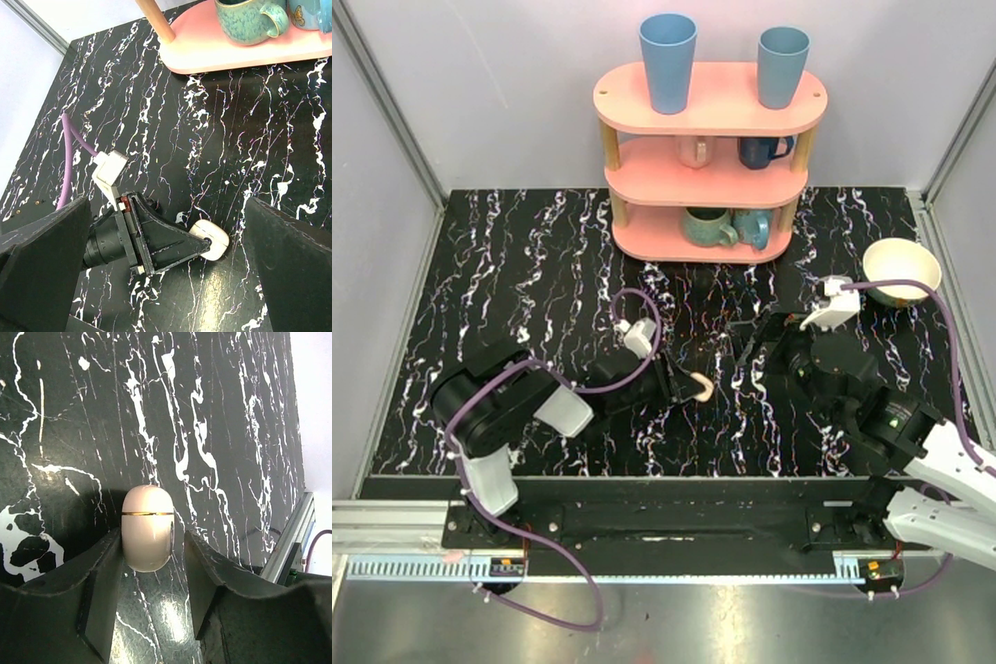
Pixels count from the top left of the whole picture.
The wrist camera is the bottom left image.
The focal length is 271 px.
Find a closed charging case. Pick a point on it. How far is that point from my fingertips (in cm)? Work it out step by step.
Where the fingertips would meet: pixel (152, 535), depth ≈ 14.9 cm
Closed charging case: pixel (148, 529), depth ≈ 12.5 cm
Forward = object depth - fingertip depth = 12.5 - 14.9 = -2.4 cm
Right of the fingertips ≈ -0.2 cm
Down from the fingertips ≈ -0.6 cm
Straight-line distance = √(forward² + right² + down²) = √((-2.4)² + (-0.2)² + (-0.6)²) = 2.5 cm
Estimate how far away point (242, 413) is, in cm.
30.6
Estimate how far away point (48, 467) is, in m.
0.123
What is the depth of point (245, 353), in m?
0.316
